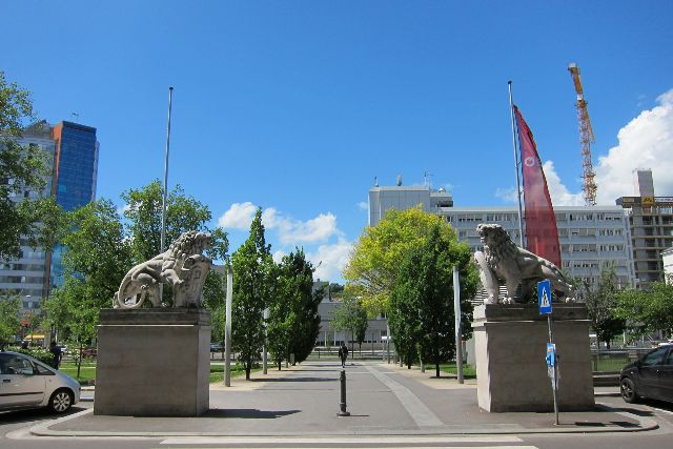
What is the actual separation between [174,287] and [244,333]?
48.5 feet

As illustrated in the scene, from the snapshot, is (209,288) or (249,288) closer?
(249,288)

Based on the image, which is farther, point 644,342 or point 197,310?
point 644,342

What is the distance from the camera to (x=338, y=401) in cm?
1579

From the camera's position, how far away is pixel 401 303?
28375 millimetres

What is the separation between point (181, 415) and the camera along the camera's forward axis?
12211mm

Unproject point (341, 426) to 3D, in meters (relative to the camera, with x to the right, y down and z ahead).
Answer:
(0.09, 3.99, 11.21)

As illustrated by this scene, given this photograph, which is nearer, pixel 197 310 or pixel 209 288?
pixel 197 310

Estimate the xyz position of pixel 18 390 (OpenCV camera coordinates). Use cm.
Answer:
(-712, 372, 1269)

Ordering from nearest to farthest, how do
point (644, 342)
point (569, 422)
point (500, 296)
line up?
point (569, 422), point (500, 296), point (644, 342)

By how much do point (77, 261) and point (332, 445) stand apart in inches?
1356

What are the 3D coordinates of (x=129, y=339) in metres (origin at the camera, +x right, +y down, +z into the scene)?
(-4.55, 2.53, 12.50)

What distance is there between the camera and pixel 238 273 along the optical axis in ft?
90.4

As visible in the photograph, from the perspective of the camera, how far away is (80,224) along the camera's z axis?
3975 cm

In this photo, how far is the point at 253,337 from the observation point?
27.3 m

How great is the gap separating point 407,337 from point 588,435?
17527 mm

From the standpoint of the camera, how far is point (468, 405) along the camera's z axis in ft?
46.4

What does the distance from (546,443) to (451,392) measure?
28.5 feet

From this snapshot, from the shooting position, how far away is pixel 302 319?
43.1 m

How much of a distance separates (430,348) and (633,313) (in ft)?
44.9

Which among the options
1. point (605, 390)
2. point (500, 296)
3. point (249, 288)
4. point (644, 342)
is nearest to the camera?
point (500, 296)

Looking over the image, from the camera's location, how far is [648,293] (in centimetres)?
3262

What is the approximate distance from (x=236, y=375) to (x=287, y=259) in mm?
15913
